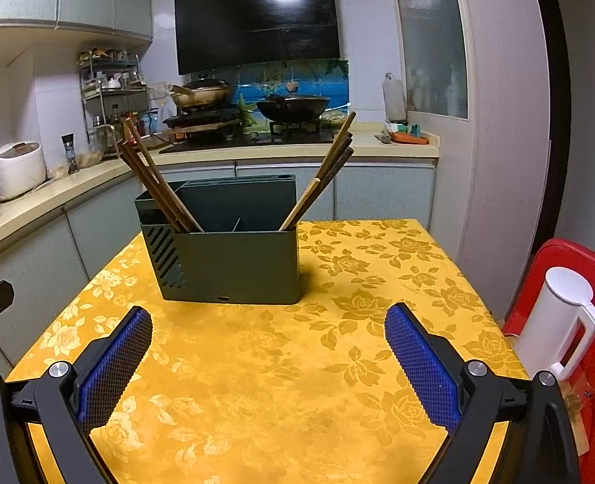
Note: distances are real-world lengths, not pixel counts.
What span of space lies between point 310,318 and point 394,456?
8.18 inches

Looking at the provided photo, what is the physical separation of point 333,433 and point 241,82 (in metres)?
1.57

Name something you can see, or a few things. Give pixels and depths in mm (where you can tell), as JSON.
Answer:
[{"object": "white jug", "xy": [554, 325]}, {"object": "yellow floral tablecloth", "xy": [271, 391], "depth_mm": 267}, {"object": "dark green utensil holder", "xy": [233, 263], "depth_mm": 365}]

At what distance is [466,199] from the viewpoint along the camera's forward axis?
727 millimetres

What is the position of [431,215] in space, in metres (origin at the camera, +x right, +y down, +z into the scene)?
(0.517, -0.097, 1.027)

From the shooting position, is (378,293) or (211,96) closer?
(378,293)

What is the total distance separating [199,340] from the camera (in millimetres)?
330

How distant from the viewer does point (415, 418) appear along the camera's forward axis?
0.22 meters

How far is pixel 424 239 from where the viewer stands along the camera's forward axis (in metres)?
0.55

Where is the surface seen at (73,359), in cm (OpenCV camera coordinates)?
(-28.5, 16.0, 27.3)

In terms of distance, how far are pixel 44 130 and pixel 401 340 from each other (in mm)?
1426

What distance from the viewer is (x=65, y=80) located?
0.87 m

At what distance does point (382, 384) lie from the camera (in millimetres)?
267

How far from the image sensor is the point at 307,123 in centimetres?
122.4

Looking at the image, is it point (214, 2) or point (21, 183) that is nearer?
point (21, 183)

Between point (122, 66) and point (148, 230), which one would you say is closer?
point (148, 230)

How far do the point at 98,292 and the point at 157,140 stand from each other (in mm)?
1111

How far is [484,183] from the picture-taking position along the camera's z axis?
69.1 centimetres
